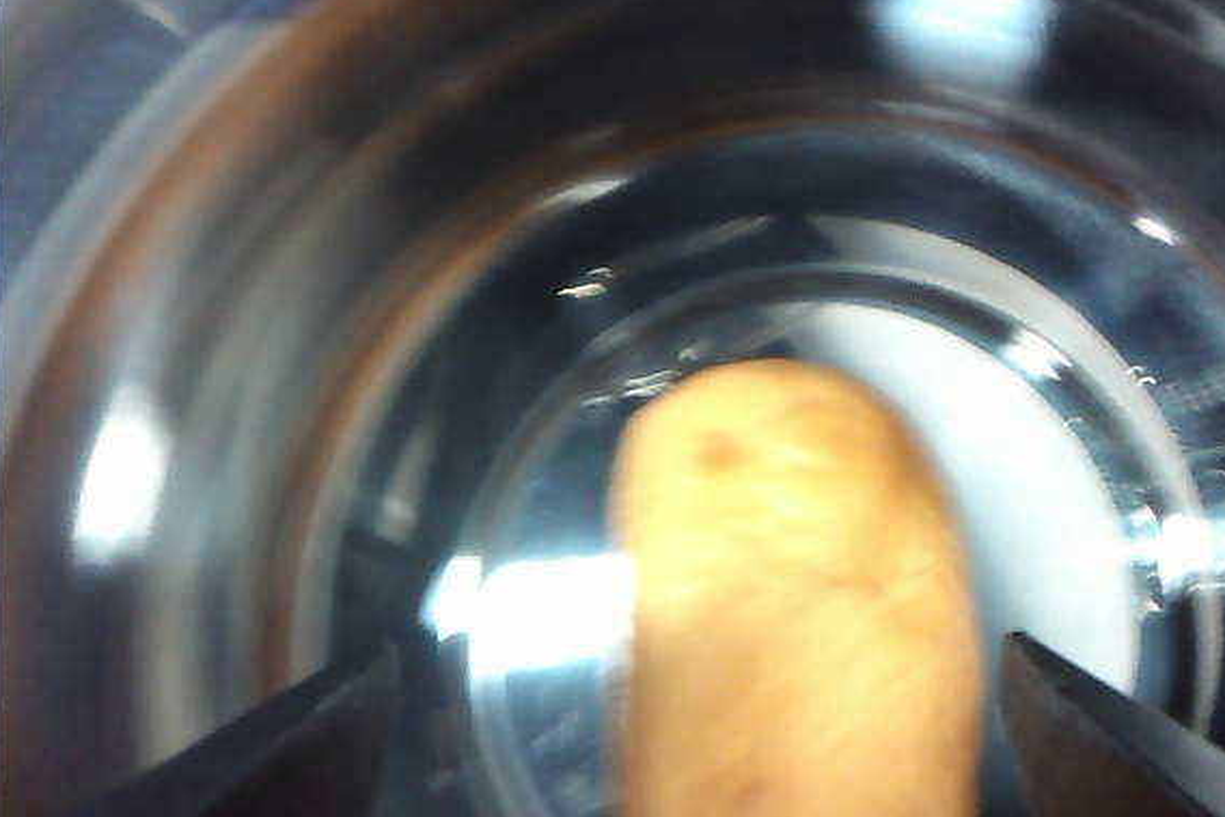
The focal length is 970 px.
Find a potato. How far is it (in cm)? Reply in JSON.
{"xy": [799, 718], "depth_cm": 11.8}
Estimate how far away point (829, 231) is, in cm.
17.0
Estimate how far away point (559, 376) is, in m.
0.178
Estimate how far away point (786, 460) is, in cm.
12.7
